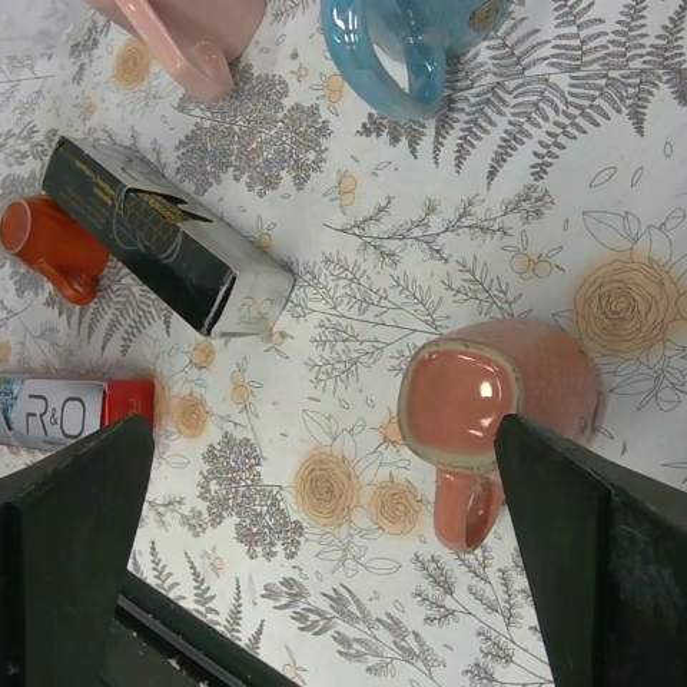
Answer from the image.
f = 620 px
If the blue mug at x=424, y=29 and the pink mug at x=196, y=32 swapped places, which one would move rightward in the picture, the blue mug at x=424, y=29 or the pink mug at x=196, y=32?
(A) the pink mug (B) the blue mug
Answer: A
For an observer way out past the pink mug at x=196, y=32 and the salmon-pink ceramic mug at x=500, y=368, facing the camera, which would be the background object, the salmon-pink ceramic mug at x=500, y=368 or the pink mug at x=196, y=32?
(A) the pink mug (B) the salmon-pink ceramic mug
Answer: B
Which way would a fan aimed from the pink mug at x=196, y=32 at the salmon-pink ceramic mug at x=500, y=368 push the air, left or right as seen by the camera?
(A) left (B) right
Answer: B
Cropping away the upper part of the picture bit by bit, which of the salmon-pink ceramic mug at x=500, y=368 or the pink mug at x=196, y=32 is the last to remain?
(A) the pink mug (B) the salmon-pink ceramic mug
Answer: B
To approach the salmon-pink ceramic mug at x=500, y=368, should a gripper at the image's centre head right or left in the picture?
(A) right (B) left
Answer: A
